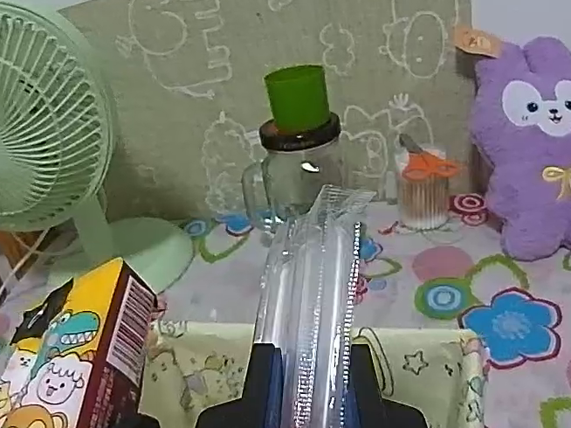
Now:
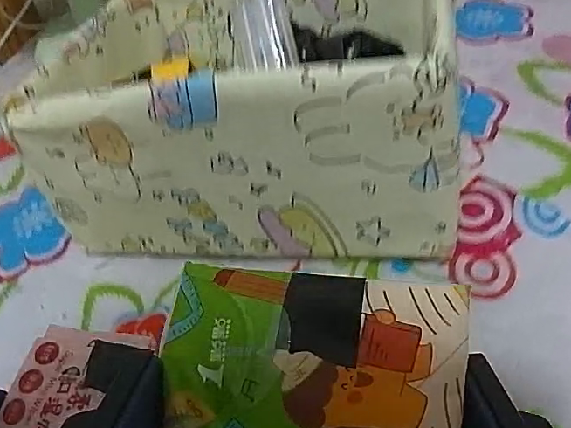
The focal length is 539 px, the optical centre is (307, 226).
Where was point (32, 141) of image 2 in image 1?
out of view
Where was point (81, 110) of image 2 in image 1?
out of view
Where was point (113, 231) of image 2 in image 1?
out of view
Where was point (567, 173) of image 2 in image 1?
out of view
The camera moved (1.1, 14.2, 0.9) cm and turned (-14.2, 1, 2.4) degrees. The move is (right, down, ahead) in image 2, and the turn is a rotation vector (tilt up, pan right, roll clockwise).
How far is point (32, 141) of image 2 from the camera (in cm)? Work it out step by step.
Same point in image 1: out of view, so can't triangulate
Depth by eye ≈ 21.1 cm
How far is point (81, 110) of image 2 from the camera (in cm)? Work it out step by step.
Same point in image 1: out of view, so can't triangulate
Depth by eye ≈ 19.7 cm
